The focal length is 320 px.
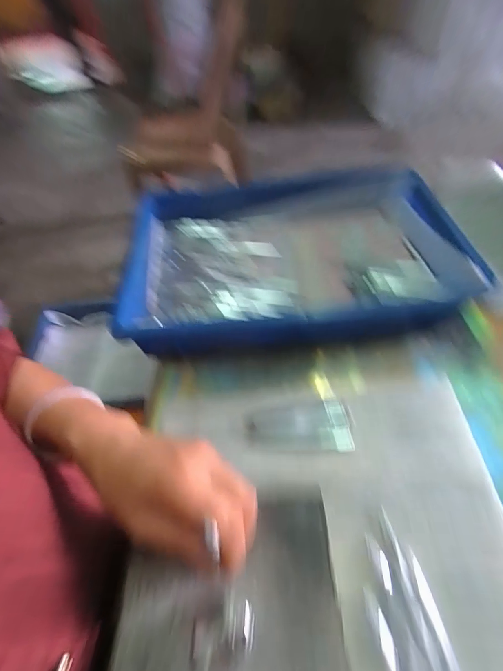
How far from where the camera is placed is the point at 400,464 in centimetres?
30.5

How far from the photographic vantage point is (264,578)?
222 mm

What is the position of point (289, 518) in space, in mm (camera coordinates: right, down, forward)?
(29, 139, 241)

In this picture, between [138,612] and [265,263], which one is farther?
[265,263]

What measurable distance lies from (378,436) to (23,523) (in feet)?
0.977

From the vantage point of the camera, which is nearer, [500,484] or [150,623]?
[150,623]

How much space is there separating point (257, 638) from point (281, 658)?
1.8 centimetres

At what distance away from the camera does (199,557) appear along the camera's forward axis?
0.670 ft

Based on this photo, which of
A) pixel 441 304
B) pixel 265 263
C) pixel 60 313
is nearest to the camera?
pixel 441 304

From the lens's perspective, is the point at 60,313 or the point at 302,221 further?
the point at 60,313

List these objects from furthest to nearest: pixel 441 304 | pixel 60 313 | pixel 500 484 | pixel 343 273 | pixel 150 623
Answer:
pixel 60 313
pixel 343 273
pixel 441 304
pixel 500 484
pixel 150 623

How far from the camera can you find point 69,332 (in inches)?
32.31

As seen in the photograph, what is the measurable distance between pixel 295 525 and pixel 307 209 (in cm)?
46.1

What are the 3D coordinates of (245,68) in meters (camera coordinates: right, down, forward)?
(-0.033, -1.541, 1.851)

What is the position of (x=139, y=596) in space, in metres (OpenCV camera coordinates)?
(-0.078, 0.182, 0.222)

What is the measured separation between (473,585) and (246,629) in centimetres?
18.0

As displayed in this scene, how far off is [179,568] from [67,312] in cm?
75.3

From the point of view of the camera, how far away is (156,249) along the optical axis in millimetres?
517

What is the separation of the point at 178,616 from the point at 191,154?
4.362 ft

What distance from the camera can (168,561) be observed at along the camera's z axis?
0.701ft

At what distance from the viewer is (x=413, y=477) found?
0.296 meters

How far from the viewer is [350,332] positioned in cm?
40.7

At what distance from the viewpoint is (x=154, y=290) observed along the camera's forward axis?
470 mm
